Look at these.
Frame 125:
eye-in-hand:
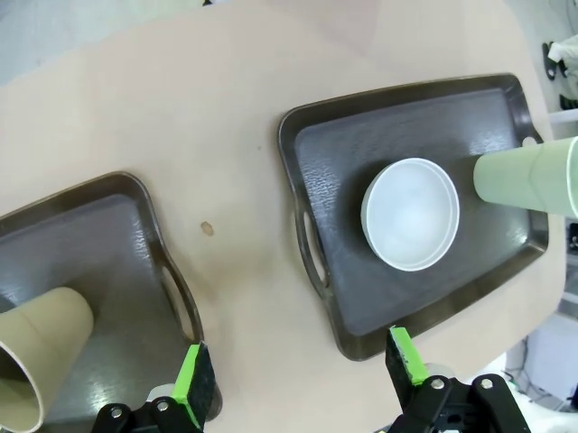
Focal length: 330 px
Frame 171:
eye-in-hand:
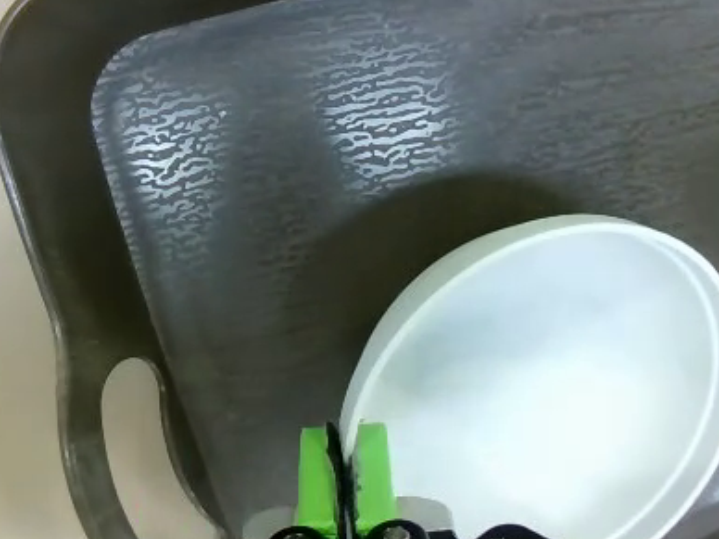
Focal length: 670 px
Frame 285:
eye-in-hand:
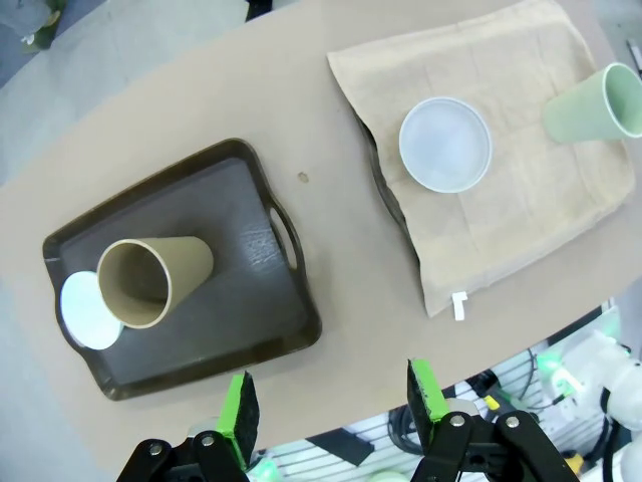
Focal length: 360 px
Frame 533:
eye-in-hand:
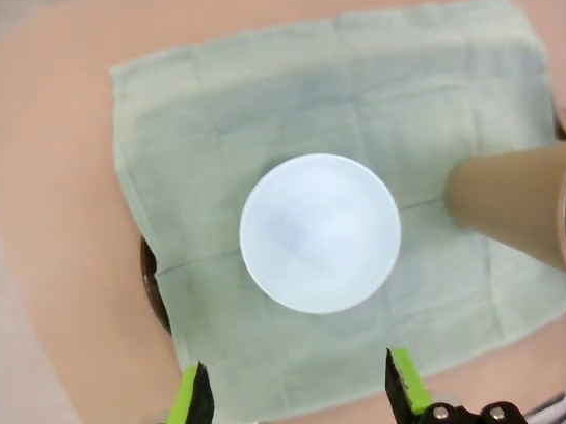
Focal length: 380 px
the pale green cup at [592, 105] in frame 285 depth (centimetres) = 29.6
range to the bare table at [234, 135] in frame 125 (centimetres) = 32.5
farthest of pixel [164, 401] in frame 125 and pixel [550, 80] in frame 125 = pixel [550, 80] in frame 125
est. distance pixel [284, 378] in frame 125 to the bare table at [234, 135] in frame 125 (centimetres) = 28.3
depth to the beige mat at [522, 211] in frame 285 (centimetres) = 44.6
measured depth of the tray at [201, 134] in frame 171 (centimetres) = 17.4
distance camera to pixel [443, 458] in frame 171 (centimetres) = 17.6
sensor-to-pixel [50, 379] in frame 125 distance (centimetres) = 17.0
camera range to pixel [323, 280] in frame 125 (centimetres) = 35.7
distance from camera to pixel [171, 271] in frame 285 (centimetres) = 31.9
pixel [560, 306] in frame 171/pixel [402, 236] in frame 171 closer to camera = pixel [560, 306] in frame 171
